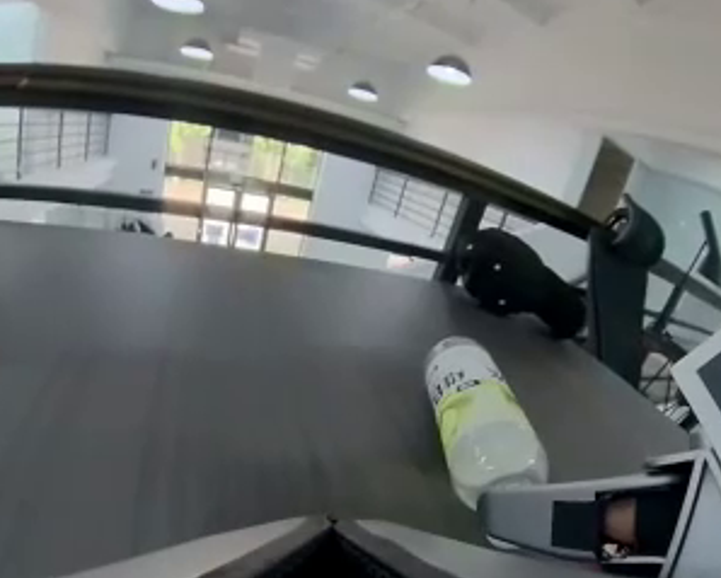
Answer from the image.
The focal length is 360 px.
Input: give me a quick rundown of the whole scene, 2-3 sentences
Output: A clear bottle with a white and yellow-green label lies on a dark grey surface, near the gripper at the bottom right. A lumpy black object sits further back by a black frame. Behind that is a bright indoor space with hanging dome lights, railings and tall windows or glass doors.
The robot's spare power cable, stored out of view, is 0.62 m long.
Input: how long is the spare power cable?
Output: The spare power cable is 0.62 m long.
Input: What's the distance between the bottle near (480, 419) and the spot at (545, 39)? Roughly is fine.
Output: 5599 mm
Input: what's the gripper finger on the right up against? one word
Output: Bottle
